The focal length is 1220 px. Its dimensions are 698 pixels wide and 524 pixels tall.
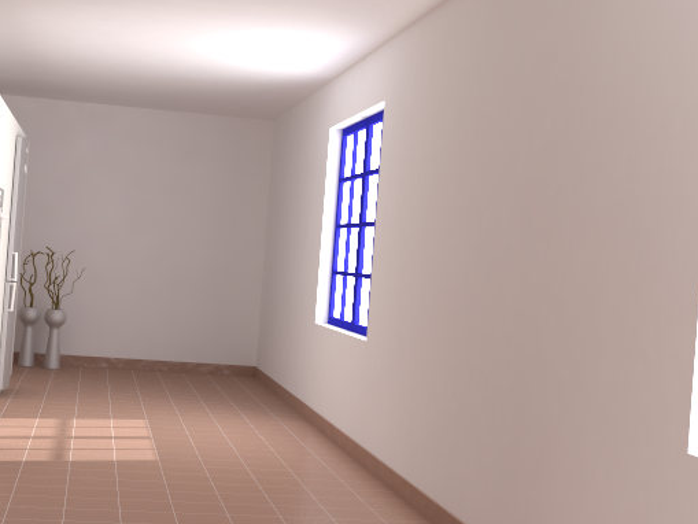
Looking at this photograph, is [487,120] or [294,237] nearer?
[487,120]

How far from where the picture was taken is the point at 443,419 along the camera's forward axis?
5574mm

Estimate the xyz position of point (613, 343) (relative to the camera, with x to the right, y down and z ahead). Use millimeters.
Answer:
(830, 256, 3844)

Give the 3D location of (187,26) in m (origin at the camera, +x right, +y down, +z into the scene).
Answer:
(-0.97, -1.41, 7.25)

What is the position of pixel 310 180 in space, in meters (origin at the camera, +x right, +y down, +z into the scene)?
(-0.30, -0.64, 9.56)

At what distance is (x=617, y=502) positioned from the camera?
12.2ft

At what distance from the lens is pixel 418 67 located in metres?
6.50

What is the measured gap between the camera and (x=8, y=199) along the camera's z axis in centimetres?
850

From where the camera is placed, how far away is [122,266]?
11565 mm

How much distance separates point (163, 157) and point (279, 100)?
5.90 feet

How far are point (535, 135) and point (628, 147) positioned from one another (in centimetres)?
86

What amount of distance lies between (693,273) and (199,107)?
831 centimetres

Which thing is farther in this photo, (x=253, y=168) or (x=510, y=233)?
(x=253, y=168)

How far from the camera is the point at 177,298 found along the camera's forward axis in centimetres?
1168

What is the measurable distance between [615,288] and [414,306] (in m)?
2.41

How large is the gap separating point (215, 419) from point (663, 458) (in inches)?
213

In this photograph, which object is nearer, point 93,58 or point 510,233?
point 510,233

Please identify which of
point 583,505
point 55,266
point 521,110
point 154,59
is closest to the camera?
point 583,505

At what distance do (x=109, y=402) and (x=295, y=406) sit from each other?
1432mm

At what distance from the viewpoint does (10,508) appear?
5.18m

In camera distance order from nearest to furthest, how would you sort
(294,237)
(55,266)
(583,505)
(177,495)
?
(583,505) → (177,495) → (294,237) → (55,266)

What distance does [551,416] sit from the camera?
4299mm

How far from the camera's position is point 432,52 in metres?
6.25
